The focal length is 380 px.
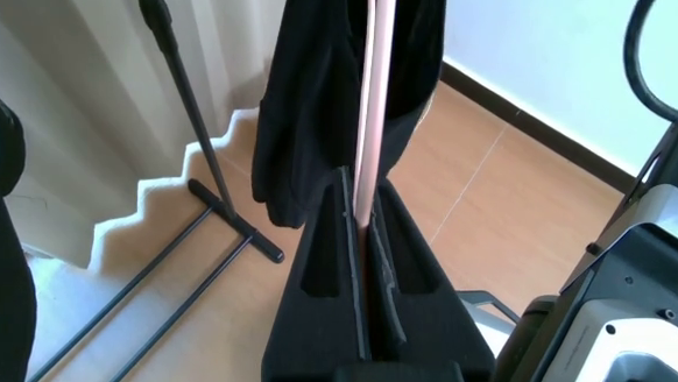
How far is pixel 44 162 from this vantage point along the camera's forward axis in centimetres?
80.7

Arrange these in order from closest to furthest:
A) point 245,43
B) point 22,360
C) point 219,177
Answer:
point 22,360 → point 219,177 → point 245,43

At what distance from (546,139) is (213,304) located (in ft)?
4.461

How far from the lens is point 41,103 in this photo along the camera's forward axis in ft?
2.432

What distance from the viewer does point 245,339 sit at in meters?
1.106

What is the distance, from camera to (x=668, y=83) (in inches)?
45.45

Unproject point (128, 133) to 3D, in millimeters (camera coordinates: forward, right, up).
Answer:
(984, -556, 153)

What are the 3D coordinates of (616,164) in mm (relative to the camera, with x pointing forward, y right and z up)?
(1425, 1019, 96)

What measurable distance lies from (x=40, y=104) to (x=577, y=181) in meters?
1.677

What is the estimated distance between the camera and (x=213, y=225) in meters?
1.241

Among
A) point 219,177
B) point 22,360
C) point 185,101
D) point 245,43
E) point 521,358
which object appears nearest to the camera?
point 521,358

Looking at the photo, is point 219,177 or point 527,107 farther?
point 527,107

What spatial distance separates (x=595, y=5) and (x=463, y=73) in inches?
19.12

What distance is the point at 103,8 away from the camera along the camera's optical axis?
697mm

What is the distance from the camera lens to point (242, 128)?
141.4 cm

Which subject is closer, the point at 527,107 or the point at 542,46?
the point at 542,46

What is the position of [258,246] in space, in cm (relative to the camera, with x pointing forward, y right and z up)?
(121.4, -26.2, -17.8)

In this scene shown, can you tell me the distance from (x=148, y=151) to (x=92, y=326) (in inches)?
21.02

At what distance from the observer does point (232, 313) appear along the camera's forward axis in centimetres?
113.4

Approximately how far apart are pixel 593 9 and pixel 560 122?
0.435 m

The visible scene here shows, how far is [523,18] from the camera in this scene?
125.4cm

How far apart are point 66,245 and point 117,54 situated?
54.9 centimetres

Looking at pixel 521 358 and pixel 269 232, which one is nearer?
pixel 521 358
